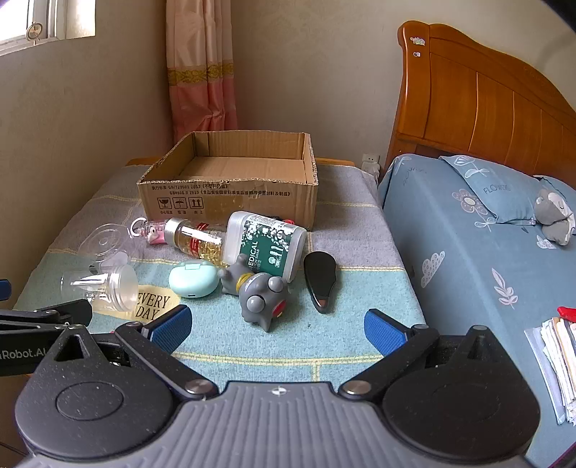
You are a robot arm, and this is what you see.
Q1. depth of the spot at pixel (50, 291)
Answer in centimetres.
A1. ~26.9 cm

Q2. Can you tell me which is farther away, the grey toy seen at (260, 295) or the bed seen at (468, 259)?
A2. The bed

Q3. I'm checking: the carved wooden headboard seen at (485, 97) further than 200 cm from the camera? Yes or no?
A3. No

Q4. depth from camera for the matching pillow seen at (493, 187)
Answer in centimetres.
A4. ~68.9 cm

Q5. Please verify whether the lens is less than 40 cm from the pink curtain seen at (202, 72). Yes or no?
A5. No

Q6. Figure out the depth difference between the spot at pixel (100, 104) and the closer spot at pixel (377, 327)
Answer in centimetres.
A6. ~36.1 cm

Q7. how far away is the matching pillow seen at (493, 187) from the carved wooden headboard seen at (485, 97)
Answer in centimetres.
A7. ~50.1 cm

Q8. I'm trying to figure out how much farther back the spot at pixel (66, 212) is than the spot at pixel (382, 302). Any idea? Answer in centimetres.
A8. ~14.3 cm

